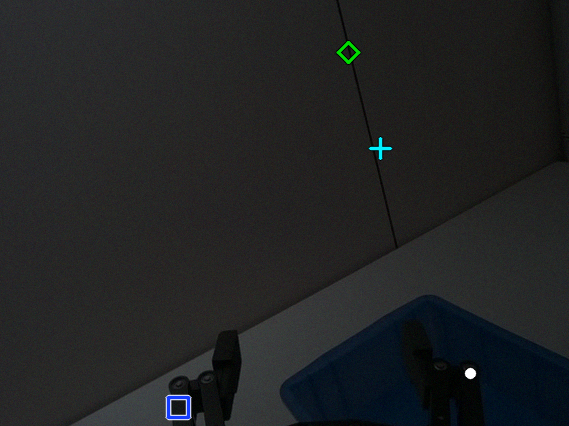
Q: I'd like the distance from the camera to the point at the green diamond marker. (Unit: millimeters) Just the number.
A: 561
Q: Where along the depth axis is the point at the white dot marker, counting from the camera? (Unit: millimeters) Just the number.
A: 146
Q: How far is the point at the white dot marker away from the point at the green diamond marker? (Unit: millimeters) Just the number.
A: 506
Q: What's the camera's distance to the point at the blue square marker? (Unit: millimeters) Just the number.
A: 146
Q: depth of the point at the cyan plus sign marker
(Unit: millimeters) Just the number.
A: 612
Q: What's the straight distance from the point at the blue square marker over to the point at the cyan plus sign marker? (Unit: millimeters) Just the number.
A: 530
